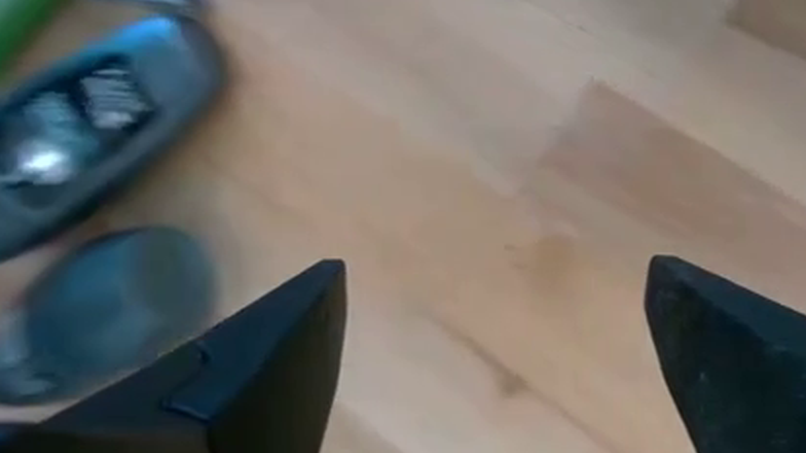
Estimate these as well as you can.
Q1. From the wrist camera's point of view, how high or low is the grey ovals at column 67, row 139 relative to the gripper's aim in millimeters? No need to be exact.
A1. up: 3

Q2. Which way is the grey ovals at column 67, row 139, left or right of the gripper jaws?
A2. left

Q3. How far forward along the gripper's pointing direction does the grey ovals at column 67, row 139 sit relative to the gripper's fingertips in millimeters? No need to be exact.
A3. 85

